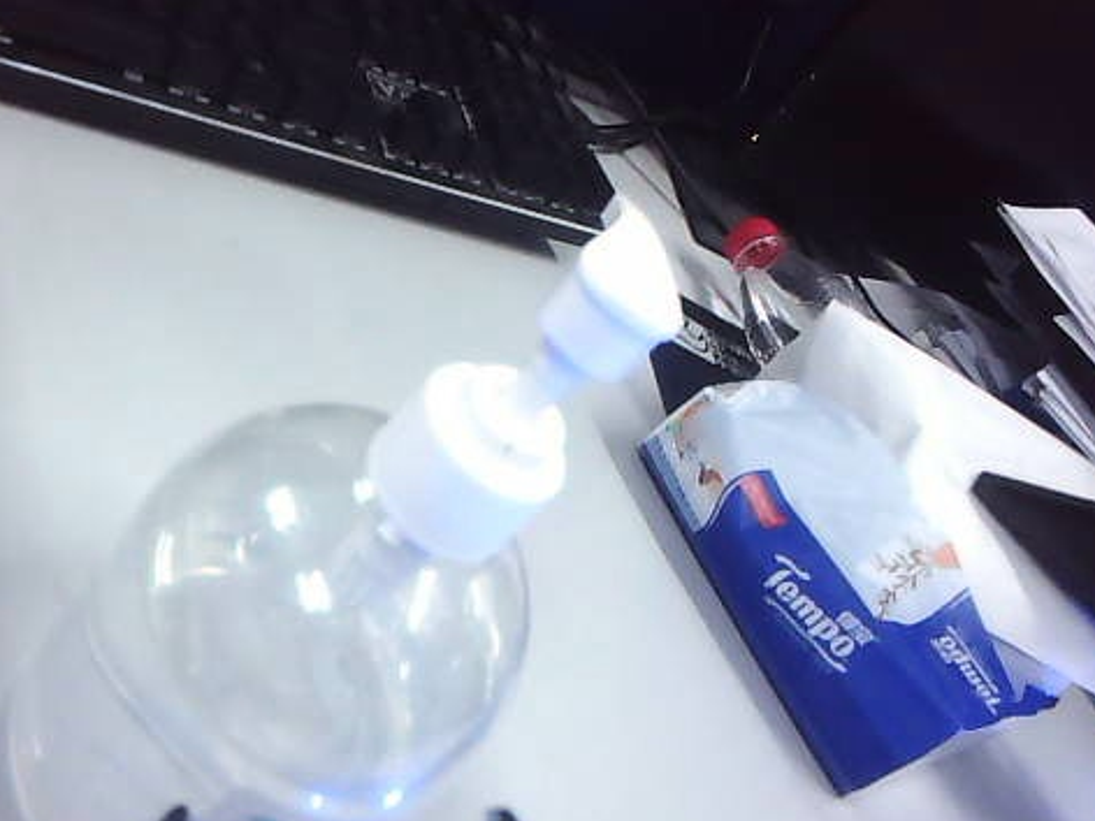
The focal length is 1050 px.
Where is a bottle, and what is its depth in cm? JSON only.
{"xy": [298, 634], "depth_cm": 18.1}
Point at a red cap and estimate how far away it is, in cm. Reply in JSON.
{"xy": [757, 240], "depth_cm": 60.4}
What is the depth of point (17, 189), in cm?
34.3
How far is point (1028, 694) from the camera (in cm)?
38.8
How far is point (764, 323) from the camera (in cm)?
57.3
